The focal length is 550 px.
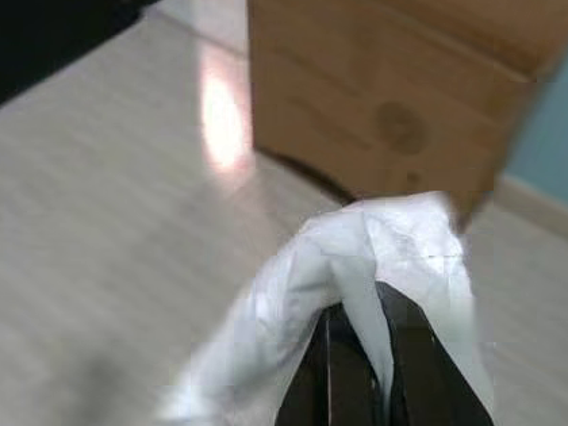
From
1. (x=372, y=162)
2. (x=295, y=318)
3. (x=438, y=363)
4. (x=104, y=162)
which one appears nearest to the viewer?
(x=438, y=363)

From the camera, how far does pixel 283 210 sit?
3.215ft

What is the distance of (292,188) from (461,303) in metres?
0.888

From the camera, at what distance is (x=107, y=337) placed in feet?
2.782

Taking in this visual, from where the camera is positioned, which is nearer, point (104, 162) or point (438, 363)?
point (438, 363)

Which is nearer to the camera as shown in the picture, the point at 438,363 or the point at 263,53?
the point at 438,363

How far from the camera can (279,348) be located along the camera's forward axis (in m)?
0.096

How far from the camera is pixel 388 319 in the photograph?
81 mm

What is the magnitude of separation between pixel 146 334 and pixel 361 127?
44.9cm

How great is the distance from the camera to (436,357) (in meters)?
0.073

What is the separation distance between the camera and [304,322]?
93 mm

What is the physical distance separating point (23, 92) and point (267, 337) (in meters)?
1.173

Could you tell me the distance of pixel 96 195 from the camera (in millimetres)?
988

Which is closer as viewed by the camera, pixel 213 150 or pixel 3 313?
pixel 3 313

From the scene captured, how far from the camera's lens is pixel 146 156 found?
1.043 meters

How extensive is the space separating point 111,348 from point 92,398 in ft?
0.246

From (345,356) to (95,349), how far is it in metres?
0.837

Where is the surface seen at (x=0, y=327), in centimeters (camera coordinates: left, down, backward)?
(42.9, 17.5, -85.9)

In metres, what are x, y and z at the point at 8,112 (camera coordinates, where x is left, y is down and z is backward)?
(0.524, -0.191, -1.091)

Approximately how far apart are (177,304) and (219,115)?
1.354ft

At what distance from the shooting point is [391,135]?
2.524ft

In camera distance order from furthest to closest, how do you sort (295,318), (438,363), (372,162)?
(372,162) > (295,318) > (438,363)

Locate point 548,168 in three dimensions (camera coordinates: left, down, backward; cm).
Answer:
(-43.5, -7.4, -87.8)
